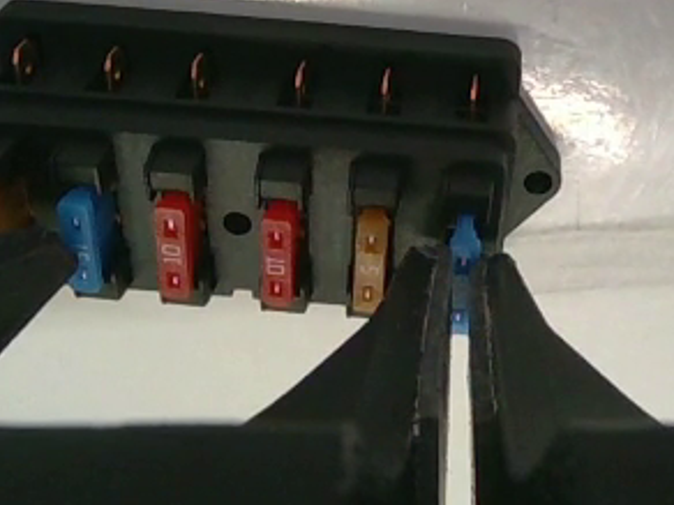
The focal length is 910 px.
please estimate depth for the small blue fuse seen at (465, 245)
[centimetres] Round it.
14 cm.
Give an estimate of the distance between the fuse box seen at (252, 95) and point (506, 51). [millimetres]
45 mm.
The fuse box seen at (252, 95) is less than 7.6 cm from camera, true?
No.
